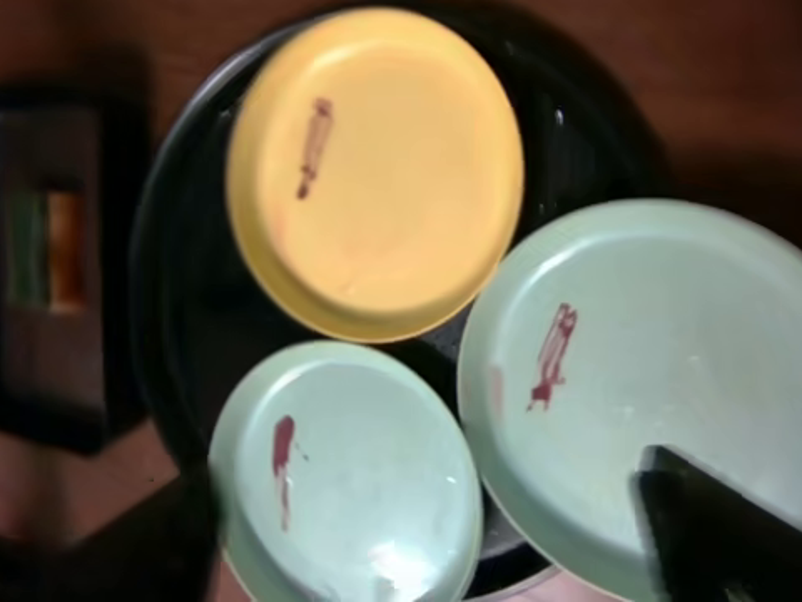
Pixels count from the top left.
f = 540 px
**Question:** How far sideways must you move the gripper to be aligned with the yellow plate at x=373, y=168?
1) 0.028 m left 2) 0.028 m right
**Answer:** 1) 0.028 m left

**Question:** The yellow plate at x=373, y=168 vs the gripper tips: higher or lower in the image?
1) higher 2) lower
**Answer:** 1) higher

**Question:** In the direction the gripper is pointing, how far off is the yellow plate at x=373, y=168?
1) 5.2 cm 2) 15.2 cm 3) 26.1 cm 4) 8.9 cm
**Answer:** 3) 26.1 cm

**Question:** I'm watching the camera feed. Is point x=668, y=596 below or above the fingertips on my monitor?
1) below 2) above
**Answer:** 1) below

